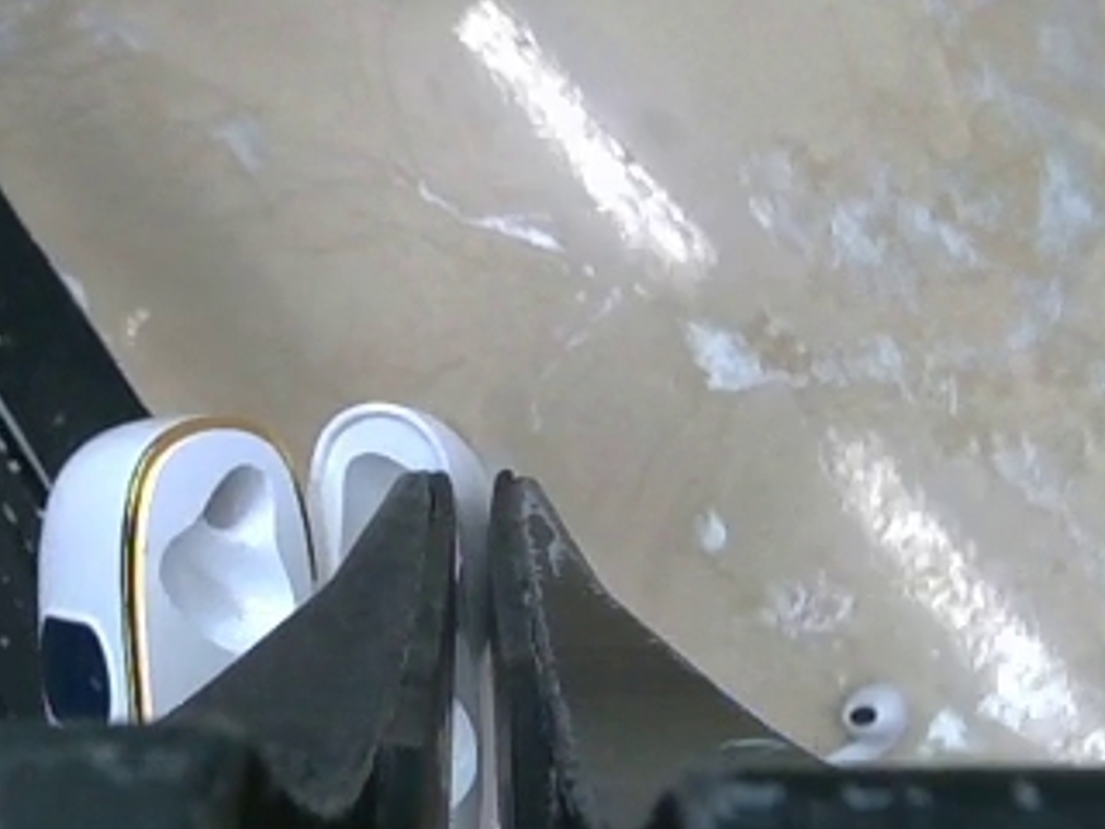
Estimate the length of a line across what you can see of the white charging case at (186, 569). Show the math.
Physical size ≈ 2.8 cm
Opposite edges: (39, 569), (309, 569)
Size in the image = 309 - 39 = 270 px
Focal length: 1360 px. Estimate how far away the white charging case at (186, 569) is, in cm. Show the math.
Distance from the camera = focal length · physical size / size in the image = 1360 · 2.8 / 270 = 14.1 cm
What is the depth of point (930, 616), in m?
0.350
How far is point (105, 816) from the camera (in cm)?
3.3
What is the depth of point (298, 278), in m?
0.401
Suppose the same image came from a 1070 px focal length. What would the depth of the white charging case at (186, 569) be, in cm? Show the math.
Distance from the camera = focal length · physical size / size in the image = 1070 · 2.8 / 270 = 11.1 cm
